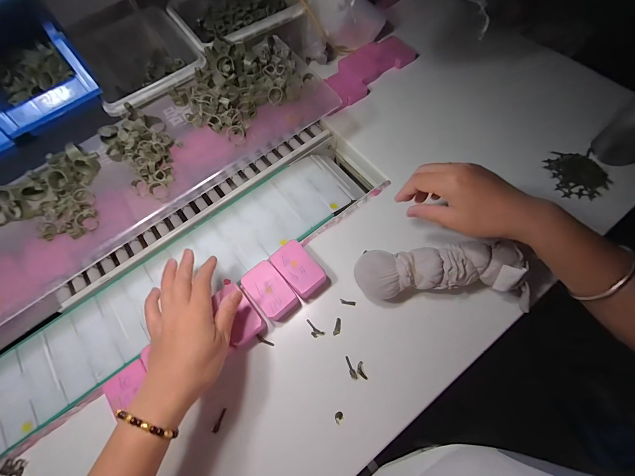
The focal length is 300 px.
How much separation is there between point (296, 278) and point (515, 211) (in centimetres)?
25.3

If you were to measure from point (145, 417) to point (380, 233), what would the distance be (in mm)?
345

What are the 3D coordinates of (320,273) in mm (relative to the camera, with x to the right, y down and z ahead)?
(5, 47, 395)

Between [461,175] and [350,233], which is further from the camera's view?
[350,233]

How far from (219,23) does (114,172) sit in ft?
0.990

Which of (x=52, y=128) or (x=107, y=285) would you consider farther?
(x=52, y=128)

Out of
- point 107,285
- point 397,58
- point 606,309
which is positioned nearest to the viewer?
point 606,309

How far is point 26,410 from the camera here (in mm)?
369

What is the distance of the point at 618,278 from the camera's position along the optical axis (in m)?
0.280

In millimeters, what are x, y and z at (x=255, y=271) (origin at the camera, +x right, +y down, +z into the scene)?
(-83, 44, 400)

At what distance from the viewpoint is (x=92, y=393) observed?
381 millimetres

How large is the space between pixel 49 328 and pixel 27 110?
28.7 cm

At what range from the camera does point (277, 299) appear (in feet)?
1.254

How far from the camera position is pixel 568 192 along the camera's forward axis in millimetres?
441

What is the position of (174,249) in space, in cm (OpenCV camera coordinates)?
(-21.6, 1.7, 45.1)

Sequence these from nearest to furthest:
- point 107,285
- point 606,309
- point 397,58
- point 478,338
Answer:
point 606,309 < point 478,338 < point 107,285 < point 397,58

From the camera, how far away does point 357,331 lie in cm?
38.7

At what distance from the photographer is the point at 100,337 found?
1.317ft

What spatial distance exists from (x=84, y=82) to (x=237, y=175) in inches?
8.83

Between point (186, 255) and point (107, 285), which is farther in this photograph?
point (107, 285)

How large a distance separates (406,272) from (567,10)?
56.6cm

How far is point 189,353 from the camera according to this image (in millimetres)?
290

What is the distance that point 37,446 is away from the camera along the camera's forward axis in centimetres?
36.0
